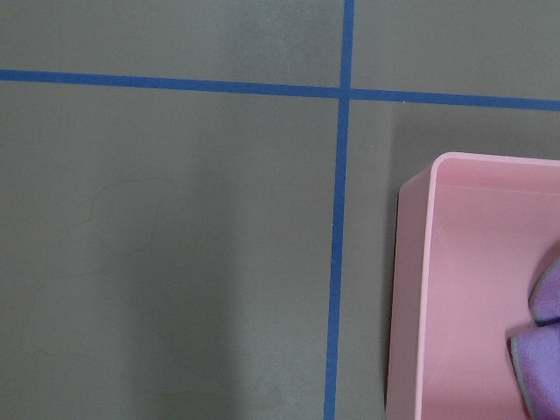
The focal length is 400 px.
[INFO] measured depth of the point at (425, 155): 15 inches
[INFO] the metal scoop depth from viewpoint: metal scoop not visible
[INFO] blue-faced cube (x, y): blue-faced cube not found
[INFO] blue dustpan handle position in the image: no blue dustpan handle in this image
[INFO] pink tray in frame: true
